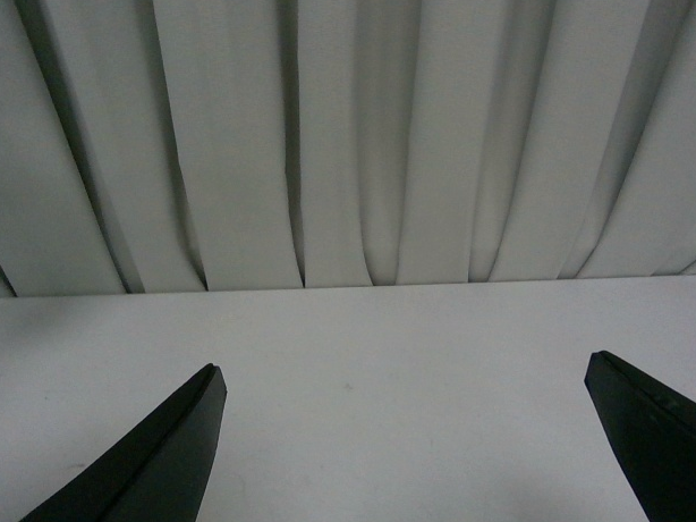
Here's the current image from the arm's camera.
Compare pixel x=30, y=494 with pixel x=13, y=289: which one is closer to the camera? pixel x=30, y=494
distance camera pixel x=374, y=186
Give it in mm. 518 mm
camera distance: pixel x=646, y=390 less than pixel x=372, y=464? yes
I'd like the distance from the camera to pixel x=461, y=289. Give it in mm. 598 mm
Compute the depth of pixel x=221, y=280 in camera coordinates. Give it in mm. 578 mm
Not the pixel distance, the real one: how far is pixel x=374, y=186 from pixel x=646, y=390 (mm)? 452 mm
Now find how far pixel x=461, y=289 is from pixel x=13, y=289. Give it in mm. 585 mm
